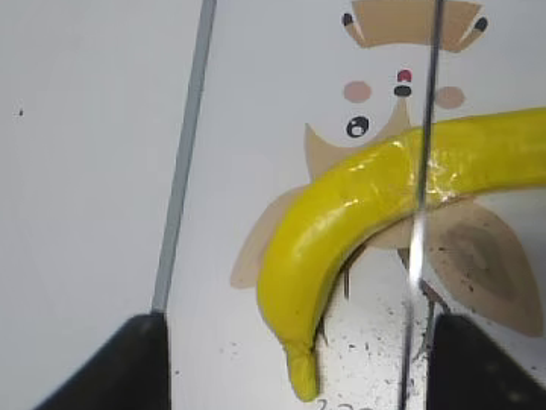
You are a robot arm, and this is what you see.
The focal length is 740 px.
From where this photo was taken, how far away is point <6, 313> in cm?
Answer:
39.9 centimeters
Depth to point <50, 111>, please. (Unit: cm)
Answer:
40.6 centimeters
Say the depth of point <322, 148>. (Unit: cm)
Answer:
35.1 centimeters
What is the distance between the camera and point <502, 298> in cm?
Answer:
31.7 centimeters
the camera and point <138, 46> more than 70 centimeters apart? (Y/N)
Answer:
N
Depth estimate for point <182, 79>, please. (Unit: cm)
Answer:
38.1 centimeters
Find the depth of point <164, 313>. (Unit: cm)
Answer:
36.5 centimeters
